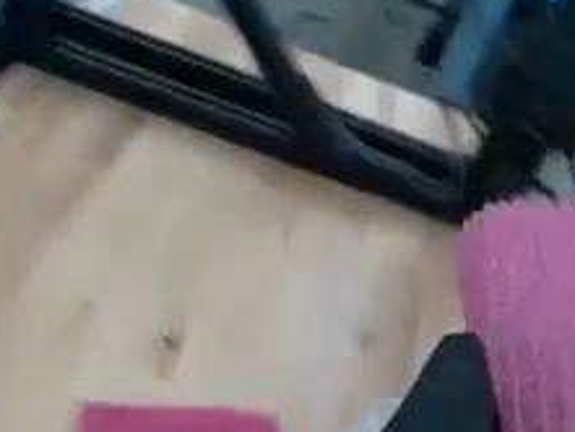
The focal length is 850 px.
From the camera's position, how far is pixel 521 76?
559 millimetres

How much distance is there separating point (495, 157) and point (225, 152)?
0.197 m

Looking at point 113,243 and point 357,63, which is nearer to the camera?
point 113,243

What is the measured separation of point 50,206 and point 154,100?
5.55 inches

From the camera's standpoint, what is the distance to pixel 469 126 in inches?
29.71

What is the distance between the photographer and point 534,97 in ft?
1.844

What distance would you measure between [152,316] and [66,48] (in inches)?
9.93

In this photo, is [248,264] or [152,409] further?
[248,264]

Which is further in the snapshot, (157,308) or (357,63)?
(357,63)

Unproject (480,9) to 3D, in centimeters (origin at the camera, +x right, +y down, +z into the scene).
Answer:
(52.2, -55.7, 223.9)

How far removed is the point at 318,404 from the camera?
0.460 meters

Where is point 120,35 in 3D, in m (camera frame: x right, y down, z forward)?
(-0.122, -0.136, 0.661)

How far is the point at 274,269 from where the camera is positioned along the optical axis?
1.758 ft

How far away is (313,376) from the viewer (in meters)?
0.476

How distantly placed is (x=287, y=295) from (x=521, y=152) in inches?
8.17

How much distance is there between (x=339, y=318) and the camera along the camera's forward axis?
1.702ft

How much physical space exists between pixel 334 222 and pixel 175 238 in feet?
0.386

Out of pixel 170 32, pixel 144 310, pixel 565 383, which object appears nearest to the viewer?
pixel 565 383

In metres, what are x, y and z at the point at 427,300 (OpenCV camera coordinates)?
(0.095, 0.056, 0.555)

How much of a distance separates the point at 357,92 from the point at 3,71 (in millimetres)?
289

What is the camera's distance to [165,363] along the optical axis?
17.86 inches

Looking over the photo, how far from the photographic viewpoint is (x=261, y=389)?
1.500ft

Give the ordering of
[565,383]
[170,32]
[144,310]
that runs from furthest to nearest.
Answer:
[170,32], [144,310], [565,383]
